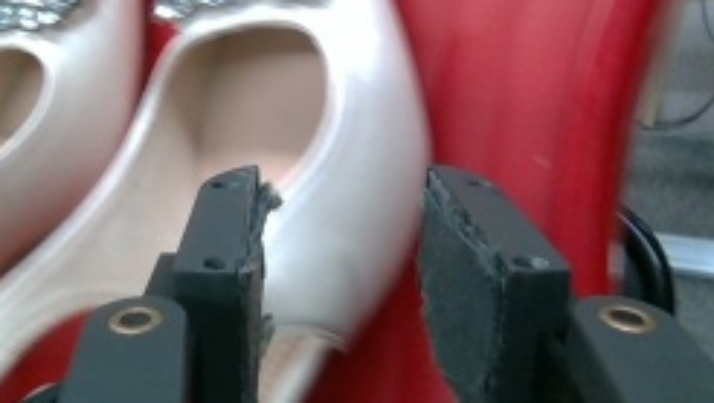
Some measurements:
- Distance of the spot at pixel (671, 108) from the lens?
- 63.2 inches.
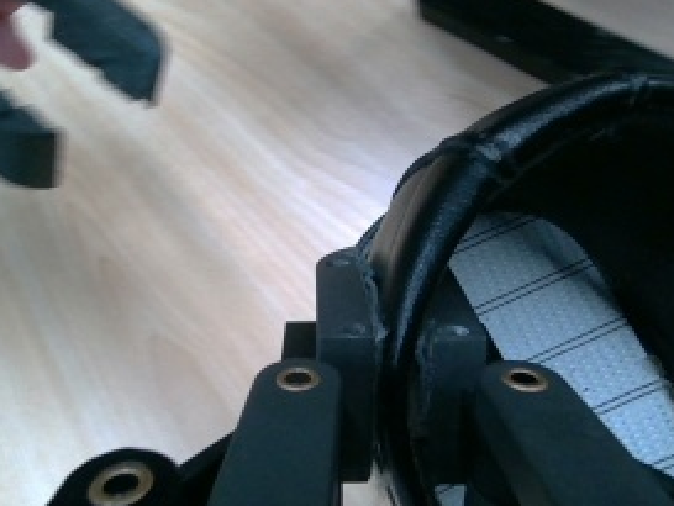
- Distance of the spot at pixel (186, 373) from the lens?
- 9.1 inches.
